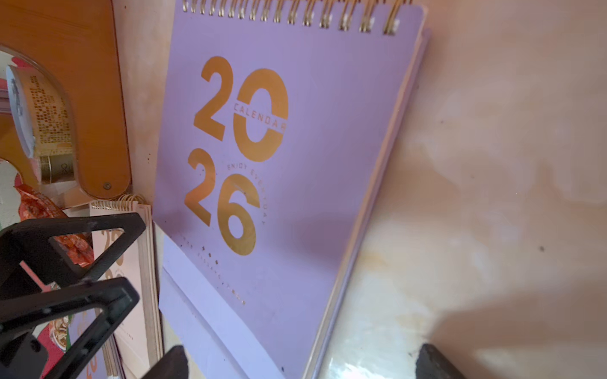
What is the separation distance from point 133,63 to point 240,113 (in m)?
0.18

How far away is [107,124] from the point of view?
26.2 centimetres

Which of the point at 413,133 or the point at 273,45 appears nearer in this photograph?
the point at 413,133

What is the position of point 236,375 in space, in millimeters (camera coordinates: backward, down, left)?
(-177, 110, 43)

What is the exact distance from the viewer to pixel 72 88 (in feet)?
0.80

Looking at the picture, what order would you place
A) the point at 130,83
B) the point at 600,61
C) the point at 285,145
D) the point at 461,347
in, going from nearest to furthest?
the point at 600,61 → the point at 461,347 → the point at 285,145 → the point at 130,83

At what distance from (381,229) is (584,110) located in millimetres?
63

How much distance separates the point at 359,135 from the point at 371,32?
0.03 m

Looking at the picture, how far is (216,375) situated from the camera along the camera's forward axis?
19.2cm

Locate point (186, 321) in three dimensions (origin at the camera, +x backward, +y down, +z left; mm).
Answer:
(-216, 95, 91)

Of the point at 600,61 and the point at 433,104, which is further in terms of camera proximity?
the point at 433,104

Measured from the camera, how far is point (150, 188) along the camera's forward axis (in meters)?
0.24

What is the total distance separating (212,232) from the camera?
0.16 meters

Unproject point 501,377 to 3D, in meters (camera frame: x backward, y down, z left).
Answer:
(-0.086, 0.053, -0.060)

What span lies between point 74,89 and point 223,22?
0.19 m

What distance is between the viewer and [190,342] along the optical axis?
214 mm

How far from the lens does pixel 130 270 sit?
0.829 ft

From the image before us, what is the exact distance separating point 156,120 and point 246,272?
0.511 ft

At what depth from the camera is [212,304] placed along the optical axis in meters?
0.19

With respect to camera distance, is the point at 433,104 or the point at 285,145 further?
the point at 285,145

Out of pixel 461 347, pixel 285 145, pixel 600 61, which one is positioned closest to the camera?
pixel 600 61

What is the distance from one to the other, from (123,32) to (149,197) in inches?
5.68

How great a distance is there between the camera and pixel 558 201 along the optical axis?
0.08 m
